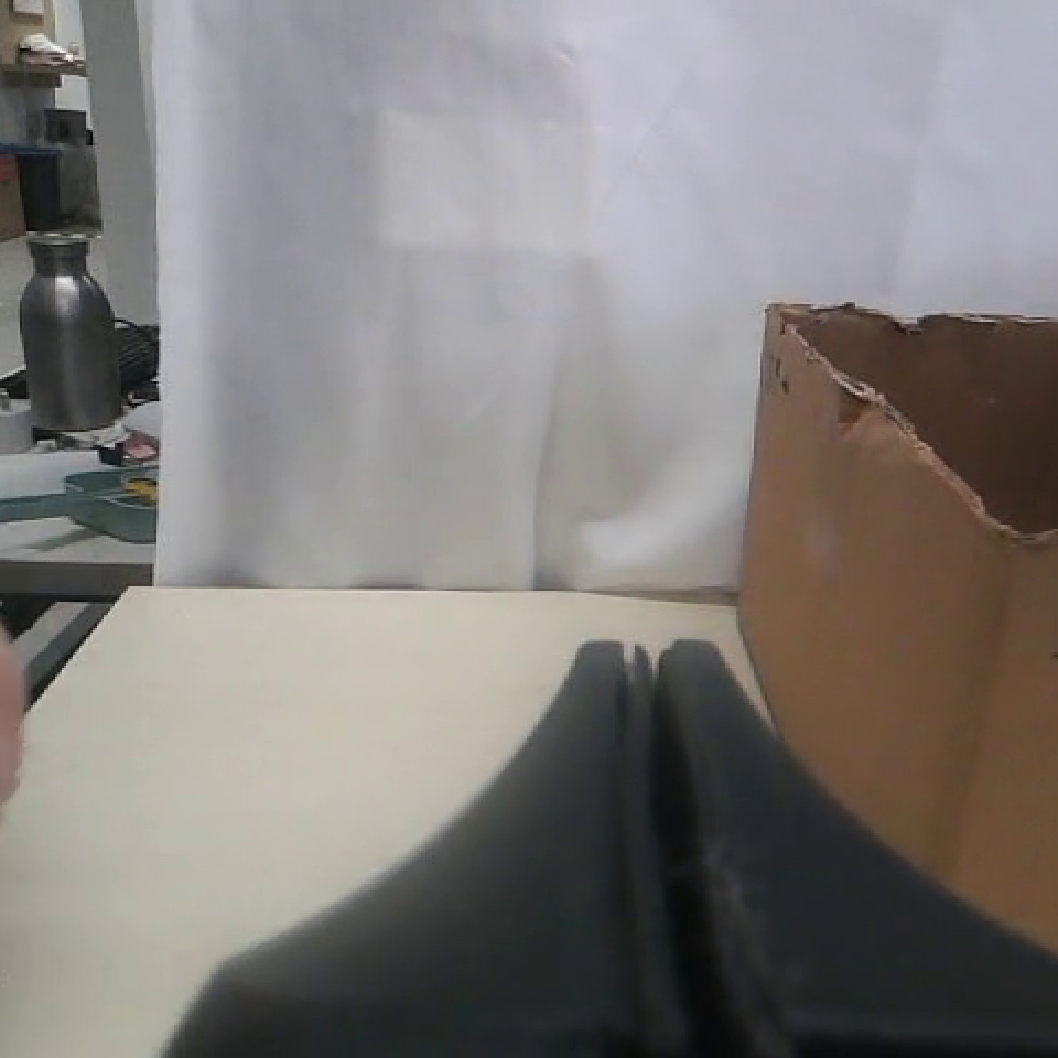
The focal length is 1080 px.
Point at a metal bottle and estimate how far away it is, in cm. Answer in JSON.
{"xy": [65, 314], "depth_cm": 93.9}
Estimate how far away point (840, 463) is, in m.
0.448
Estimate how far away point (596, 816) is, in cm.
7.9
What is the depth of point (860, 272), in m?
0.623
